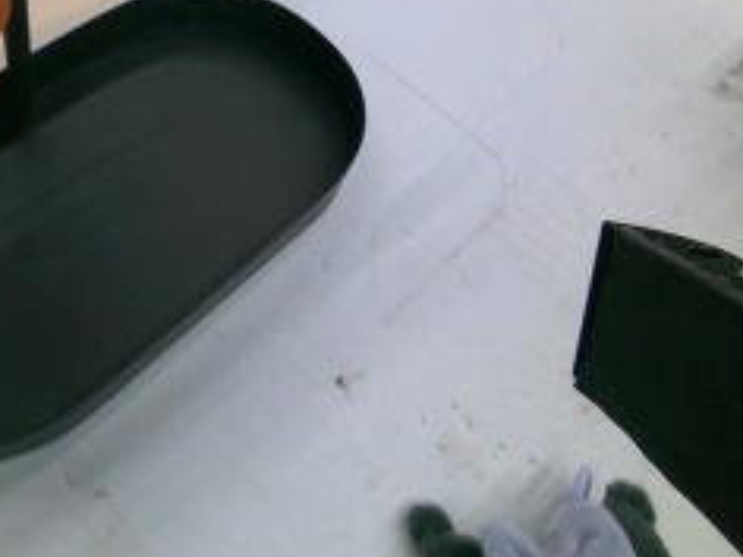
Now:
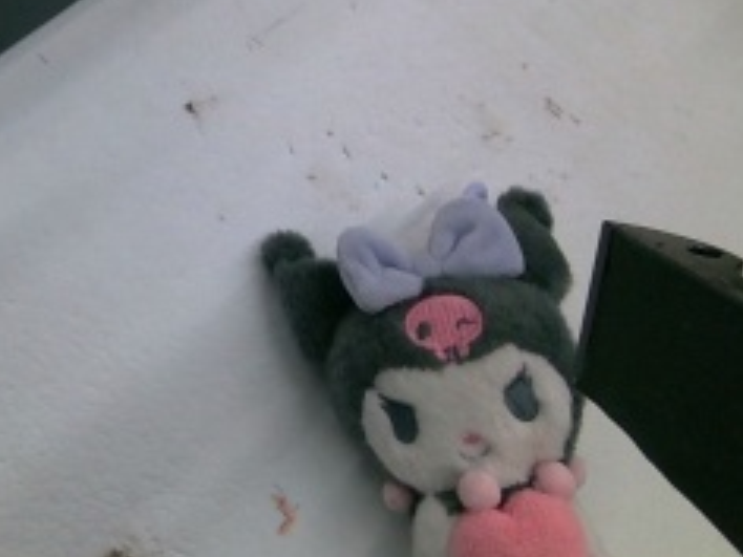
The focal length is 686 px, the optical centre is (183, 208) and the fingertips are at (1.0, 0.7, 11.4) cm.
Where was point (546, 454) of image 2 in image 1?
out of view
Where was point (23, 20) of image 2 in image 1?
[207, 305]
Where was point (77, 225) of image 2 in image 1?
[256, 488]
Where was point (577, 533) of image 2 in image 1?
out of view
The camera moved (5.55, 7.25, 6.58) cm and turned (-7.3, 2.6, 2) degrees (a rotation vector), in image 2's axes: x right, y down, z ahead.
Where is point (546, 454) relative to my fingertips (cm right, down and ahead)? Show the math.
Match in image 1: out of view, so can't triangulate
Depth: about 16.7 cm
Right of the camera = (x - centre x) * depth / focal length = (546 - 183) * 16.7 / 686 = 8.8 cm
Down from the camera = (y - centre y) * depth / focal length = (454 - 208) * 16.7 / 686 = 6.0 cm
Offset = (right, down, depth) - fingertips = (8.8, 6.0, 16.7) - (1.0, 0.7, 11.4) = (7.8, 5.3, 5.3) cm
If I closed now, would that point be between the fingertips? no
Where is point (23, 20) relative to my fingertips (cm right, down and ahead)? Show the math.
Match in image 1: (207, 305)
Lens distortion: small
With the camera's turn undone = (207, 305) rotated by (7.3, -2.6, -2) degrees = (178, 217)
Shift in y = 217 - 20 = 197 px
Pixels from centre = 217 - 208 = 9 px
Depth = (focal length * move down - pixels from centre * move ahead) / shift = (686 * 7.25 - 9 * 6.58) / 197 = (4973.5 - 59.22) / 197 = 4914.28 / 197 = 24.9 cm
Right of the camera = (x - centre x) * depth / focal length = (23 - 183) * 24.9 / 686 = -5.8 cm
Down from the camera = (y - centre y) * depth / focal length = (20 - 208) * 24.9 / 686 = -6.8 cm
Offset = (right, down, depth) - fingertips = (-5.8, -6.8, 24.9) - (1.0, 0.7, 11.4) = (-6.8, -7.5, 13.5) cm
If I closed now, would that point be between the fingertips? no
